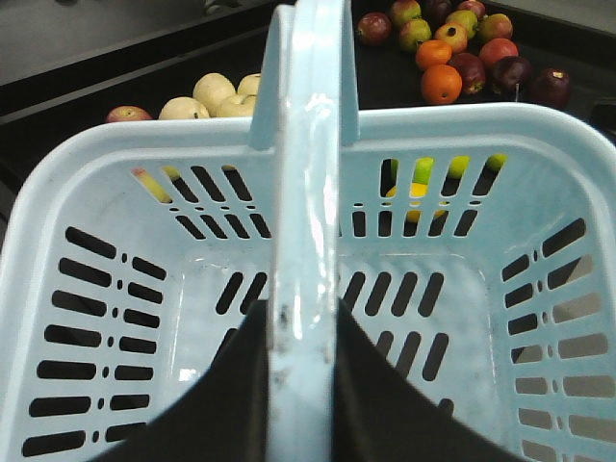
The camera is separated from the point at 41,107 by 0.738 m.
Relative to the camera, the basket at 463,120 sits at a depth of 0.211 m.
Seen from the camera, the point at 382,269 lies at a depth of 0.335 m.
The distance from the camera to the point at 238,217 is 0.307 m.
The distance from the basket at 463,120 to the point at 320,89 is 0.124 m.
